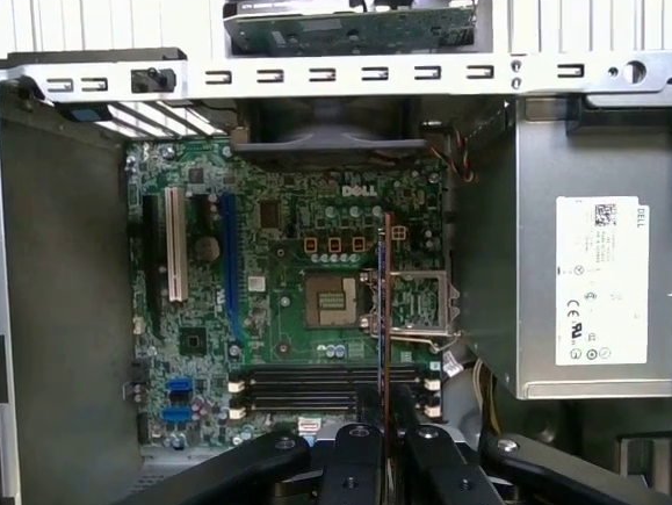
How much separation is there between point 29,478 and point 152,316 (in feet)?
0.43

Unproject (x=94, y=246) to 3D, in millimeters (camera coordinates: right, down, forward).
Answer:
(-168, -4, 323)

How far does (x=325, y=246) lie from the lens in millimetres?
356

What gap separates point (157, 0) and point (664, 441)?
0.44 m

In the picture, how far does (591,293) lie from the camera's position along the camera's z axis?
0.680 feet

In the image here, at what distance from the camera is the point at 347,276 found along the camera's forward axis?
13.97 inches

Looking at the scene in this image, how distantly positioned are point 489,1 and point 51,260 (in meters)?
0.36

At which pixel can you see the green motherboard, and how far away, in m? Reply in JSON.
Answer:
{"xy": [269, 222], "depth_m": 0.356}

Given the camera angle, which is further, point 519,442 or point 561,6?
point 561,6

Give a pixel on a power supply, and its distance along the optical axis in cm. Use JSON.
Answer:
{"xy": [599, 280], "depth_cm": 20.7}

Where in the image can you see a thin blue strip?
(382, 310)

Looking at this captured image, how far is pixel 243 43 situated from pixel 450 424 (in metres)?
0.33

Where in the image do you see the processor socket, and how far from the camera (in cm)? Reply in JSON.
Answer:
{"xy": [329, 302], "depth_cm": 35.8}

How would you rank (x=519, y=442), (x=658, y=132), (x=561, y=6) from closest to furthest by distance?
(x=519, y=442) → (x=658, y=132) → (x=561, y=6)

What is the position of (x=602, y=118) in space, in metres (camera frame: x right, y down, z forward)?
(0.114, -0.057, 0.192)

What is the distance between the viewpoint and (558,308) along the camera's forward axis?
209 mm

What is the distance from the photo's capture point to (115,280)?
34.8cm

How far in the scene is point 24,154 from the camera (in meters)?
0.26

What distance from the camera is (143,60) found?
198 millimetres

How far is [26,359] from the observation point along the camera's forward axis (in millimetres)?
257

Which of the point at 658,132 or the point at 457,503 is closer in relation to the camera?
the point at 457,503
